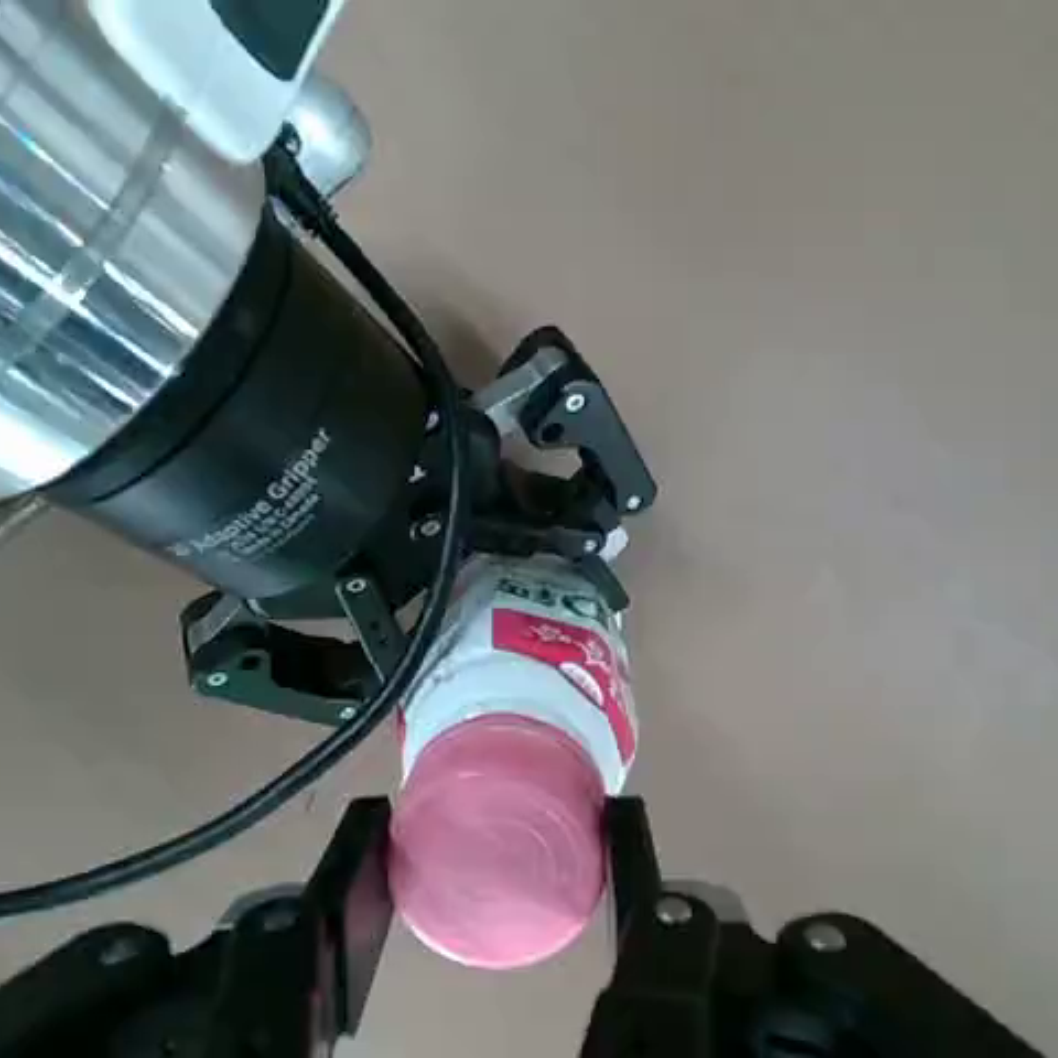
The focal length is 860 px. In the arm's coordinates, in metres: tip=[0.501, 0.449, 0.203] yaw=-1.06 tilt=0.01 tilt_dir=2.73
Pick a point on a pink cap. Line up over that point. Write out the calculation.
Pink cap: at (494, 854)
Spot straight below the gripper: (502, 831)
Offset right in the image ≈ -0.001 m
Offset up in the image ≈ 0.003 m
Image right, in the arm's axes = (cos(yaw), sin(yaw)) = (cos(-1.06), sin(-1.06)) = (0.489, -0.872)
Image up, in the arm's axes = (-sin(yaw), cos(yaw)) = (0.872, 0.489)
Move = offset right × image right + offset up × image up = -0.001 × (0.489, -0.872) + 0.003 × (0.872, 0.489) = (0.002, 0.002) m
Goal = tip + move = (0.501, 0.449) + (0.002, 0.002) = (0.503, 0.451) m
Distance to move = √(0.002² + 0.002²) = 0.003 m
Already lined up (within 0.02 m)? 0.003 < 0.02, so yes
